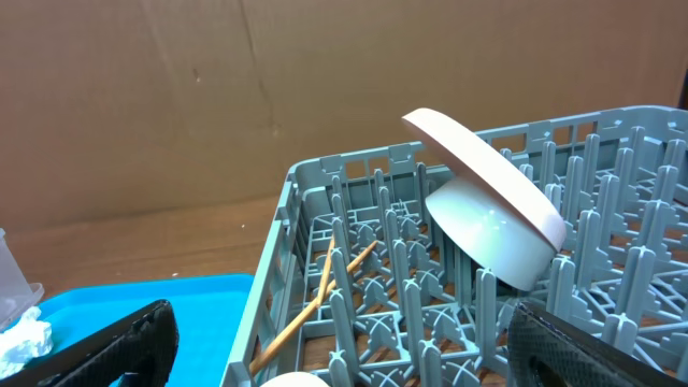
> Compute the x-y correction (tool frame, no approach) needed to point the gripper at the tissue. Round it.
left by 31 cm, then down by 20 cm
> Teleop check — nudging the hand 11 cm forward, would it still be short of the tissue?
yep
